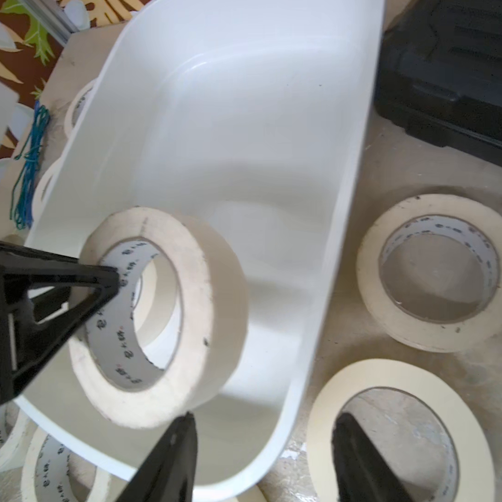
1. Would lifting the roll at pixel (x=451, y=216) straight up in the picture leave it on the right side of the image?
yes
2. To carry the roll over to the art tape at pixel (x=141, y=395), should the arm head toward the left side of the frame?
yes
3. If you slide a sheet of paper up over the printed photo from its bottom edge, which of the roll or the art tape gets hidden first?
the art tape
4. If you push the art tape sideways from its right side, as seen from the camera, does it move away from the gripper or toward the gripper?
away from the gripper
